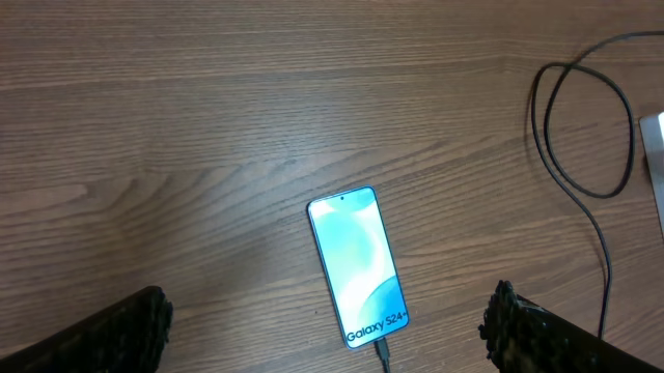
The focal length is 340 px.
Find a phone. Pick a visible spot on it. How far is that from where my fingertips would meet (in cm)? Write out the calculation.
Where the fingertips would meet: pixel (329, 306), depth: about 9.5 cm
Phone: pixel (344, 213), depth: about 35.2 cm
Ahead = object depth - fingertip depth = 35.2 - 9.5 = 25.7 cm
Right of the fingertips: about 1.4 cm
Down from the fingertips: about -0.6 cm
Straight-line distance = sqrt(ahead^2 + right^2 + down^2) = sqrt(25.7^2 + 1.4^2 + (-0.6)^2) = 25.7 cm
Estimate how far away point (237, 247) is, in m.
0.326
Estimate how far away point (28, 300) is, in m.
0.275
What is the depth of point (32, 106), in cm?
28.6
